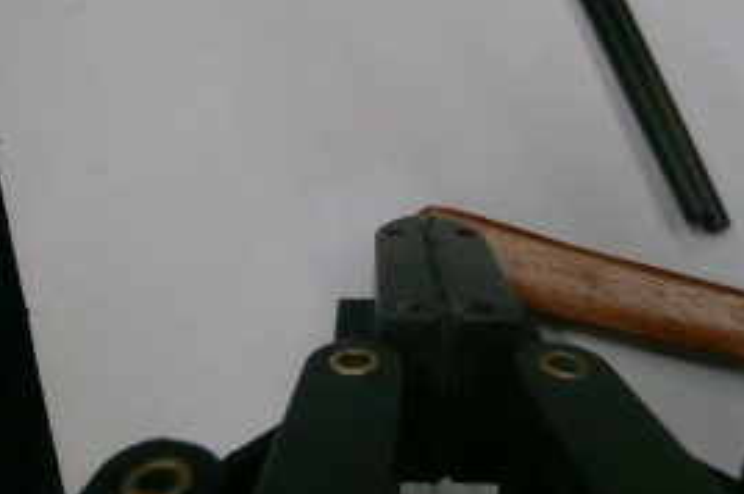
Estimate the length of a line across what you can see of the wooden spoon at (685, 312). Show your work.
Real size ≈ 1.2 cm
Edge pixels: (677, 344), (694, 279)
Apparent size = √((694 − 677)² + (344 − 279)²) = 67 px
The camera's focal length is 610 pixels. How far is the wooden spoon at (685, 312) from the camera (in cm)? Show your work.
Distance = focal length × real size ÷ apparent size = 610 × 1.2 ÷ 67 = 10.9 cm
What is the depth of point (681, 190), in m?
0.117
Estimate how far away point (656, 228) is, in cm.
11.6
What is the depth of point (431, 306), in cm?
7.6
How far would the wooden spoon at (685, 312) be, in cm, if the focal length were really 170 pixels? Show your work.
Distance = focal length × real size ÷ apparent size = 170 × 1.2 ÷ 67 = 3.0 cm
